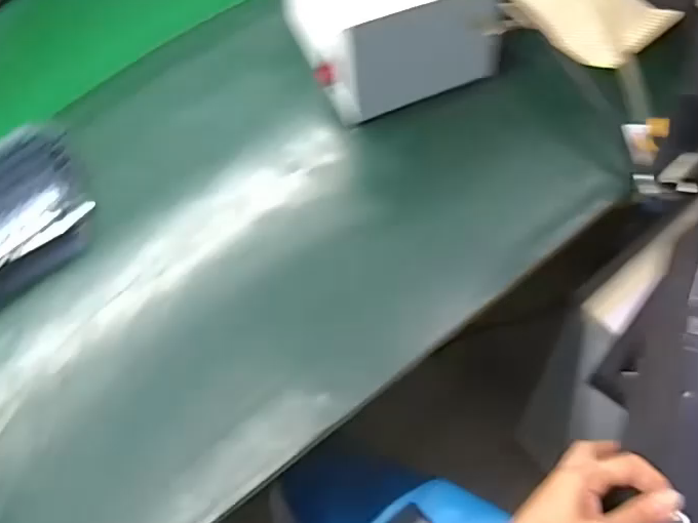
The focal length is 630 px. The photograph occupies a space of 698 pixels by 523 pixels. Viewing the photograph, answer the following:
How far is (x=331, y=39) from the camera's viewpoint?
456 millimetres

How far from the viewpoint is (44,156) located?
46.6 centimetres

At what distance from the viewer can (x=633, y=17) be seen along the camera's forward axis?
52.0 centimetres

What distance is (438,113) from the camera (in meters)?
0.495

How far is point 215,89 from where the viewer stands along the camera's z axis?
51.8cm

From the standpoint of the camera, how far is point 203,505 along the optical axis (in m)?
0.370

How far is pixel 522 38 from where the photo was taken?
504 mm

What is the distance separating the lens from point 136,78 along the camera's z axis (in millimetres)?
524

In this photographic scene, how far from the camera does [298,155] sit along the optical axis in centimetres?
48.7
